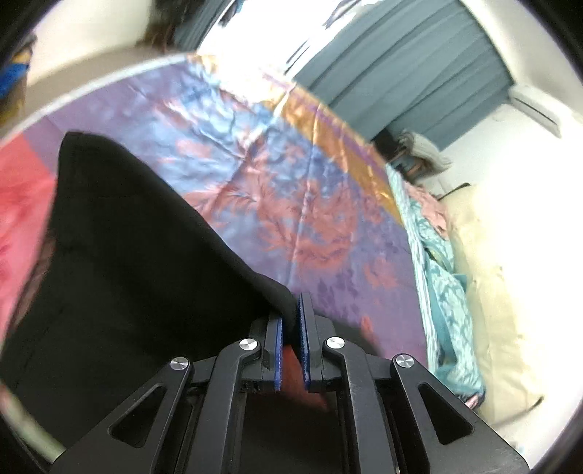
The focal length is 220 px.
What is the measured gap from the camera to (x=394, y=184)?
1268 mm

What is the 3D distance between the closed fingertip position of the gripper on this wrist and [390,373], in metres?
0.08

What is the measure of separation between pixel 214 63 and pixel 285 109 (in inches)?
14.31

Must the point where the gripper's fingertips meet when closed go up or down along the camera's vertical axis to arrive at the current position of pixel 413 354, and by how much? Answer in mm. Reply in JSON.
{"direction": "down", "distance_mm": 315}

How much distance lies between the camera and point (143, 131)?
1.075ft

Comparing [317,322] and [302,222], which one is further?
[302,222]

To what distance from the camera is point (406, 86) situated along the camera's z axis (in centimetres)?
142.7

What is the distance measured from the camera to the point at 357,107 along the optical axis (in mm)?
1699

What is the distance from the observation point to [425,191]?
1.39 metres

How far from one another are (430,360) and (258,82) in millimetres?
1269

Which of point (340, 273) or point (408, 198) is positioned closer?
point (340, 273)

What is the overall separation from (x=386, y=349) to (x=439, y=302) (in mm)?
479

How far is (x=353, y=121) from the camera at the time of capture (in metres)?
1.80

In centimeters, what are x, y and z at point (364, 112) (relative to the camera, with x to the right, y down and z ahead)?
(69.0, -116.9, 171.1)

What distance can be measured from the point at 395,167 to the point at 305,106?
55.02 inches

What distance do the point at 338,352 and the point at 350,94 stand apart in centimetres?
213.9

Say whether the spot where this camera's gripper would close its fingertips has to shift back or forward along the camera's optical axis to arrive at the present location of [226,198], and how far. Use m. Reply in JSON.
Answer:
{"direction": "forward", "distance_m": 0.260}

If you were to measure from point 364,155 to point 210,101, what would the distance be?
0.93 m

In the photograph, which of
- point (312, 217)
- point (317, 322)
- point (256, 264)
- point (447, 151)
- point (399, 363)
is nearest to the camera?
point (399, 363)

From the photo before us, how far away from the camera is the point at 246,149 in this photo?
49.7 cm

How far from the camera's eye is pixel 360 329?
17.87 inches

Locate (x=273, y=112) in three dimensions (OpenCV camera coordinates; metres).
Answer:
(-0.053, -0.457, 0.700)

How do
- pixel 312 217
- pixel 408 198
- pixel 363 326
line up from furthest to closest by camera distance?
pixel 408 198
pixel 312 217
pixel 363 326

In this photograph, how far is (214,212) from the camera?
35.9 centimetres

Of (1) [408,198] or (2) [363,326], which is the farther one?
(1) [408,198]

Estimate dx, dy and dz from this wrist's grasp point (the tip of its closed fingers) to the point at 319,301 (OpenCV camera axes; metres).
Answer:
(0.059, 0.081, 0.286)

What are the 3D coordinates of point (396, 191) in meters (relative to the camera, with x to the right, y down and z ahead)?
(0.667, -0.306, 1.237)
